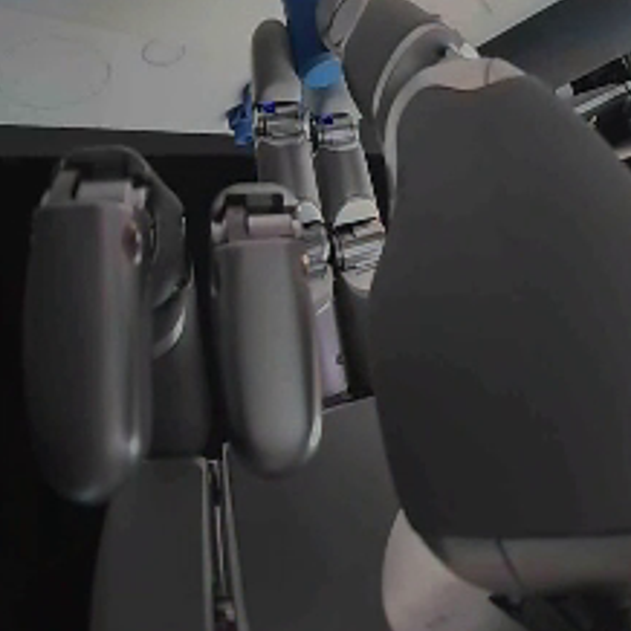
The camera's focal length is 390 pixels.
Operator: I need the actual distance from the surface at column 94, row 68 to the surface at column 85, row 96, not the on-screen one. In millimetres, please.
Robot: ~30 millimetres
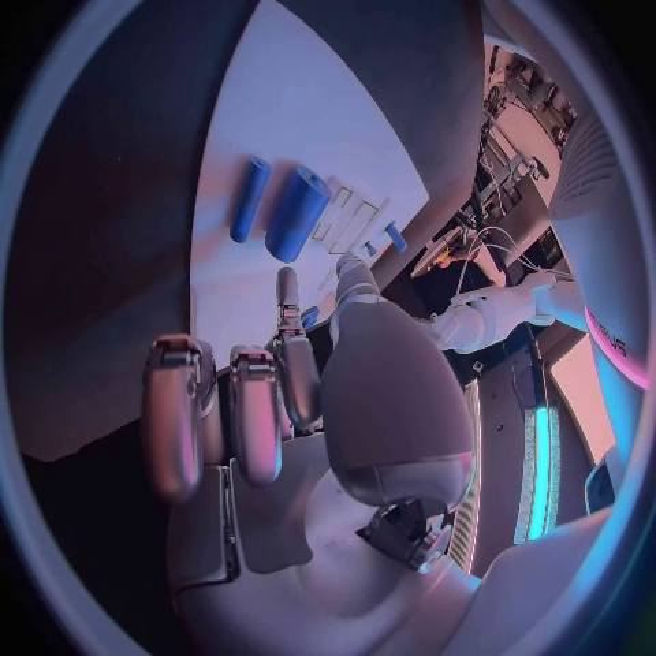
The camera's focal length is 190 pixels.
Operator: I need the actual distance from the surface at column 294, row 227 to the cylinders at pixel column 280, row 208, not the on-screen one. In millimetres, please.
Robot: ~17 millimetres
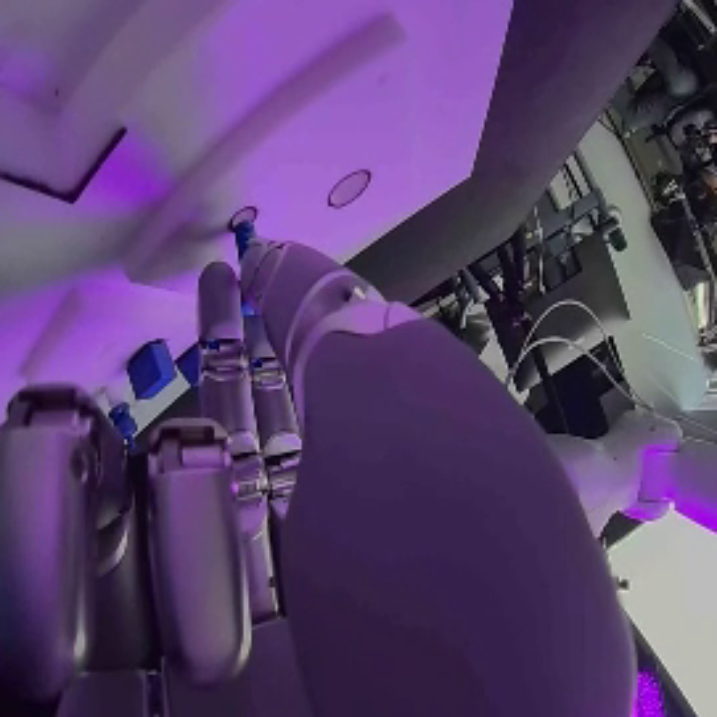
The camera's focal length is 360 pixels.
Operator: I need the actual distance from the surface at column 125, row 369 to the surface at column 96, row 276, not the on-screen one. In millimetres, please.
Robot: ~72 millimetres
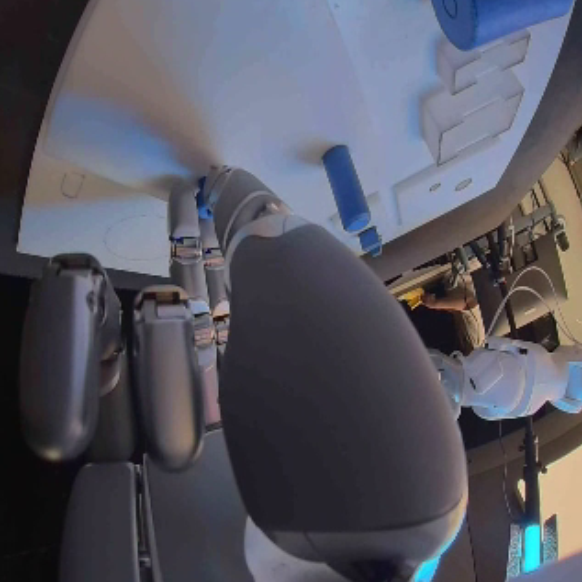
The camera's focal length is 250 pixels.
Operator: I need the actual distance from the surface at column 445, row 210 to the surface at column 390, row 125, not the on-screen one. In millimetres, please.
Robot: ~226 millimetres
